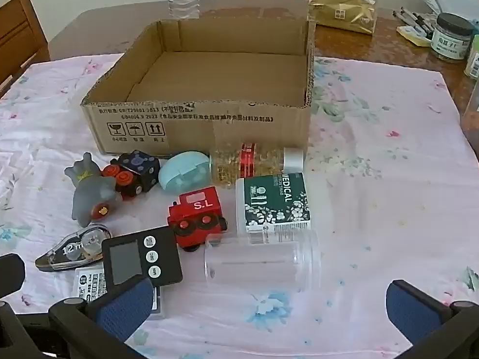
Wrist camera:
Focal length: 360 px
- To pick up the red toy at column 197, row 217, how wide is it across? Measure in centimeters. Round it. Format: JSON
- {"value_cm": 5}
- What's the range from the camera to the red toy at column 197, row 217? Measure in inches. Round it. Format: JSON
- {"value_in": 13}
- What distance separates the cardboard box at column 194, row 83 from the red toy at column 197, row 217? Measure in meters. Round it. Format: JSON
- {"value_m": 0.25}
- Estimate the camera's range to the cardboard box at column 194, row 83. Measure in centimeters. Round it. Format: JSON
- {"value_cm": 49}
